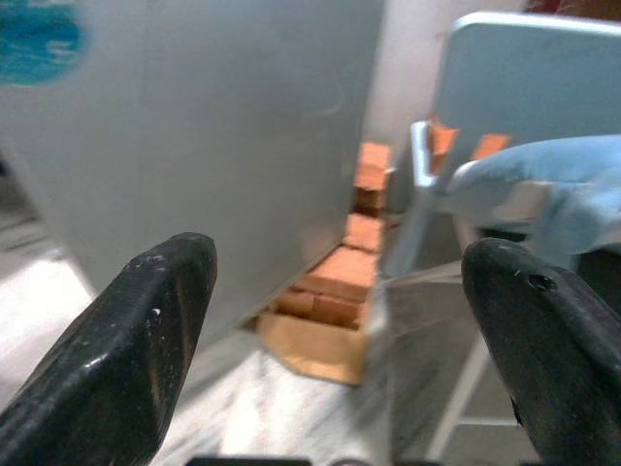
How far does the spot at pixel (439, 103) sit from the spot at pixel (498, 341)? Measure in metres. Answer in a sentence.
Measured point to point, the spot at pixel (498, 341) and the spot at pixel (439, 103) are 0.619 m apart.

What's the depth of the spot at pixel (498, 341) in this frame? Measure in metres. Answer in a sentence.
From the lens, the spot at pixel (498, 341) is about 0.086 m away.

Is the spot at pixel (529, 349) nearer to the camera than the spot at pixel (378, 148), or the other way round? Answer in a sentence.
Checking the spot at pixel (378, 148) against the spot at pixel (529, 349), the one with less depth is the spot at pixel (529, 349).

